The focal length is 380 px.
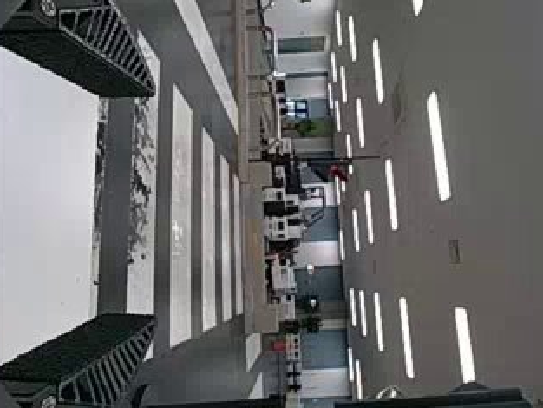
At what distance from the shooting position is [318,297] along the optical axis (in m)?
13.63

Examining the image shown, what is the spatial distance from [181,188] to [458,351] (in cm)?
337.6

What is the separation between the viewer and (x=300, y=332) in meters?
13.71

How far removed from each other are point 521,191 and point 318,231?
11235 mm

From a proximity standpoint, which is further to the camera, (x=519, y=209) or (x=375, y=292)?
(x=375, y=292)

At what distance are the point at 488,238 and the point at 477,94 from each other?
129.6cm

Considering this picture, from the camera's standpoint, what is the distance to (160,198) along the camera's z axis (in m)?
2.98

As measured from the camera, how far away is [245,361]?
6.23 m

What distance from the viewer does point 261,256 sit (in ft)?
25.43

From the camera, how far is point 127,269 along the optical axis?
7.779 ft

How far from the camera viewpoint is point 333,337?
13.56 m

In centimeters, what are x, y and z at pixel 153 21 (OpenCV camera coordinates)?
(-92.5, -143.7, 301.5)

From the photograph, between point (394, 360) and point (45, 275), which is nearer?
point (45, 275)

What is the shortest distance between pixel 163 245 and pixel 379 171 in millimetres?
5458

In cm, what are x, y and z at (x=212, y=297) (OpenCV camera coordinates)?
(-66.3, 106.6, 433.4)

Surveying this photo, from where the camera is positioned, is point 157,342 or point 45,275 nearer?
point 45,275

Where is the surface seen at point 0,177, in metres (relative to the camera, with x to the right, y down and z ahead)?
(-0.307, -0.030, 0.446)

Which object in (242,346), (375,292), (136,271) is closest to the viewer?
(136,271)

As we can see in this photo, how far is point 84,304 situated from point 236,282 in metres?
5.45

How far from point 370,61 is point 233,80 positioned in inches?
128.00

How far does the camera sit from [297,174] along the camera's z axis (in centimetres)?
1031.1

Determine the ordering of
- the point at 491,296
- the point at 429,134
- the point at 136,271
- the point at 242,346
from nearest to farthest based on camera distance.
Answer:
the point at 136,271 → the point at 491,296 → the point at 429,134 → the point at 242,346

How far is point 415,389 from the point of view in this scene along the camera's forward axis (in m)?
5.74
